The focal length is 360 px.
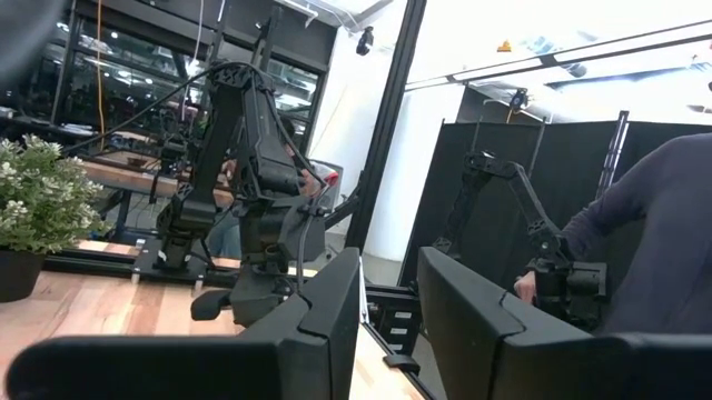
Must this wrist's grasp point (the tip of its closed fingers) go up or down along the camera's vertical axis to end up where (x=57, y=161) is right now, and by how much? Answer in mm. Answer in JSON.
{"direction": "up", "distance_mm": 77}

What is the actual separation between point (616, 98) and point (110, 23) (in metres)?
4.52

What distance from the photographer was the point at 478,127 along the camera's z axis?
2453 millimetres

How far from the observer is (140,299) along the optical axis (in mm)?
580

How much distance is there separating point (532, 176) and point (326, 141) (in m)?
2.14

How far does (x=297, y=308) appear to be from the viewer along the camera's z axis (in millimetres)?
68

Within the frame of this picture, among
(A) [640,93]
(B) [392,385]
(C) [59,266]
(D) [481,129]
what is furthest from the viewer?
(A) [640,93]

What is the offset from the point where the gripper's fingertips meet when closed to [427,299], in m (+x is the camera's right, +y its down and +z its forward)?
(0.008, 0.006, -0.015)

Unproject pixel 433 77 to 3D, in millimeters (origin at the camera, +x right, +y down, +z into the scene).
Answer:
(713, -1211, 3440)

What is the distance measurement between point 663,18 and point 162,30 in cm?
391.6

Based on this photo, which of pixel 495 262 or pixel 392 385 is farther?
pixel 495 262

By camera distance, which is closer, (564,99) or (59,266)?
(59,266)

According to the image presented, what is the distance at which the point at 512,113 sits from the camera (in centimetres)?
363.4

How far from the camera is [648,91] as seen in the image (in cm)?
278.9

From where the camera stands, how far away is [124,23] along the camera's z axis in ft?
10.87

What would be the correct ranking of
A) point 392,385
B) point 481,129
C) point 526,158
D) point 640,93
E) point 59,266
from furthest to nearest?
point 640,93 > point 481,129 > point 526,158 > point 59,266 > point 392,385

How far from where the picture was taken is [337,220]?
776 millimetres

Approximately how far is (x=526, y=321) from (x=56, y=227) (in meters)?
0.58

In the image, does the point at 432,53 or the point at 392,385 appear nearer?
the point at 392,385

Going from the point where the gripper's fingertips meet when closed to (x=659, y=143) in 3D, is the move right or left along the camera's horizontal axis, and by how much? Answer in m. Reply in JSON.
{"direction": "right", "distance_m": 1.272}

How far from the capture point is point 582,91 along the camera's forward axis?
3.21 m

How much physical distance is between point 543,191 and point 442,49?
2014 millimetres

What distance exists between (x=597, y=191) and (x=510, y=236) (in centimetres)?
53.6

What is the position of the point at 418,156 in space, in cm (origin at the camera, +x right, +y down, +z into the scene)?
(60.4, -47.9, 362.3)

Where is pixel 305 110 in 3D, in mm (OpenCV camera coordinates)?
(-531, -932, 3600)

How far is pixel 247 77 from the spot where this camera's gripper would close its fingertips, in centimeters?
49.2

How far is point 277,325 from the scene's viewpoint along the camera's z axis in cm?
6.2
